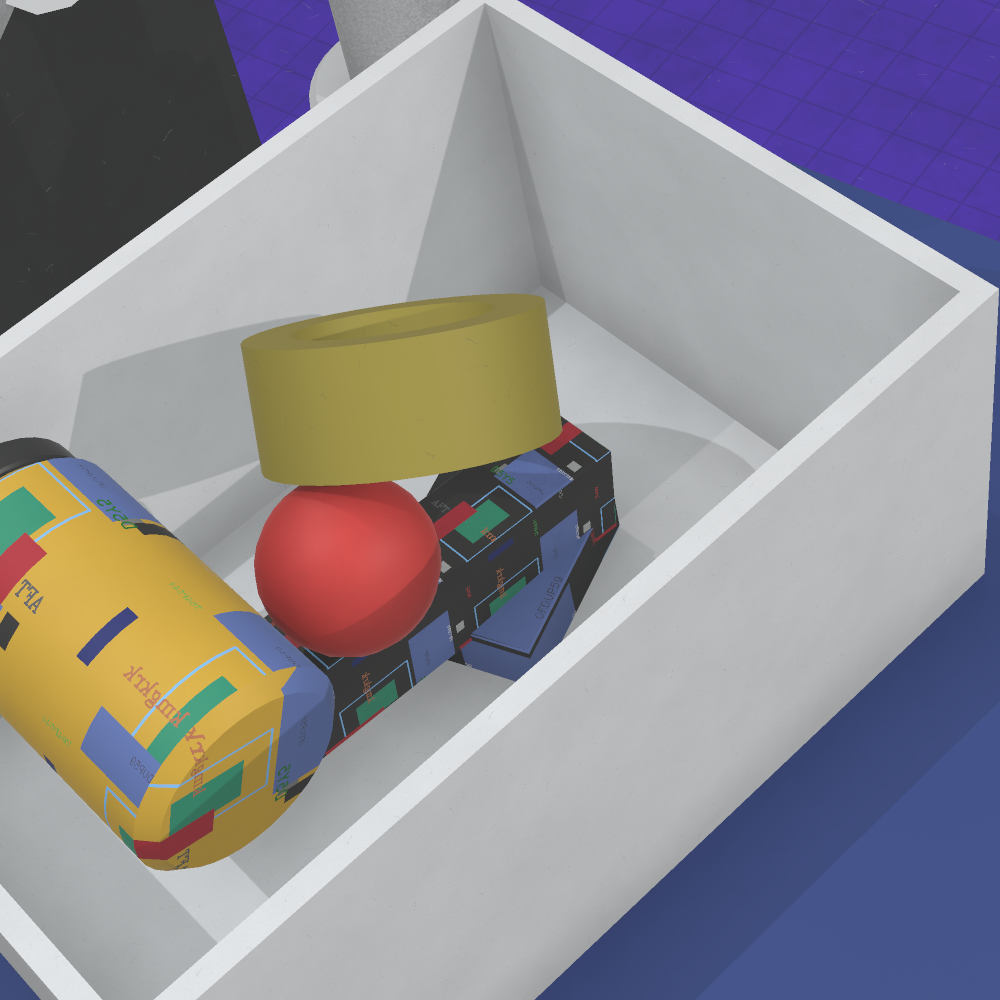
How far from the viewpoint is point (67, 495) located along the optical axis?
72.7 centimetres

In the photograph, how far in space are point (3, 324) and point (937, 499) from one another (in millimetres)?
624

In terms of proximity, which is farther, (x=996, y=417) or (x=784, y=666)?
(x=996, y=417)

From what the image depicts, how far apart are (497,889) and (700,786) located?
0.104m

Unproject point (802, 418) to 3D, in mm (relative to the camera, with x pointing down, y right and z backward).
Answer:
(-33, 123, -869)

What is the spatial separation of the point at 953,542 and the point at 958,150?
1.201m

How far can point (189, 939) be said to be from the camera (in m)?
0.808

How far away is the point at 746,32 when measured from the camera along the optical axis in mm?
2079

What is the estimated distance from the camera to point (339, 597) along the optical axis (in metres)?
0.737

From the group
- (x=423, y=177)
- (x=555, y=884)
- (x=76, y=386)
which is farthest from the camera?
(x=423, y=177)

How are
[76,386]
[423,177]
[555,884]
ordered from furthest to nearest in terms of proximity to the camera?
[423,177], [76,386], [555,884]

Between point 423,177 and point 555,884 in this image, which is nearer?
point 555,884

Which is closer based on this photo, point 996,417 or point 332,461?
point 332,461

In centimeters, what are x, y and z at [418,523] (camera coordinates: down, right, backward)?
(0.8, -2.9, -75.3)

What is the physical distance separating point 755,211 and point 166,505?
27.2 cm

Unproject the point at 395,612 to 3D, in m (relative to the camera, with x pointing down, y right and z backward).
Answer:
(0.039, -0.037, -0.748)

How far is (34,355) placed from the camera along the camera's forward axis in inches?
30.84

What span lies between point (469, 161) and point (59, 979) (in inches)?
16.20

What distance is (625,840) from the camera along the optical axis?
0.755 meters

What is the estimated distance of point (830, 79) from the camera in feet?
6.636

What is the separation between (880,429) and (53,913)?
0.368 m

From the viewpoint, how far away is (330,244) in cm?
86.4

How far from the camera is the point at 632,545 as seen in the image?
88.6 centimetres
